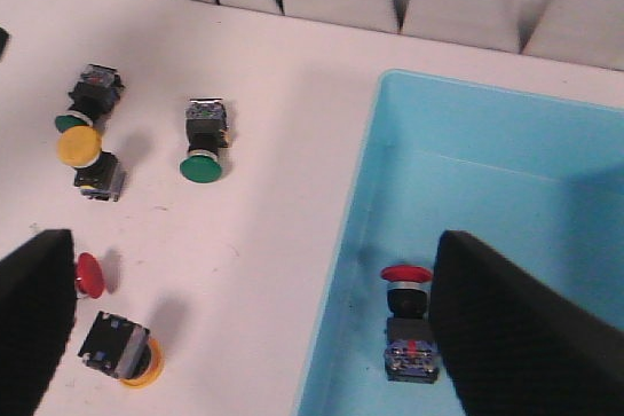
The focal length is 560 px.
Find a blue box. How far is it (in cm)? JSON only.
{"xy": [518, 170], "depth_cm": 48.8}
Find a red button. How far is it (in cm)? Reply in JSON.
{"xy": [91, 282], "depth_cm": 45.4}
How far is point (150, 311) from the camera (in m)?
0.471
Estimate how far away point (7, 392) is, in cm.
8.8
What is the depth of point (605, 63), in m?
0.532
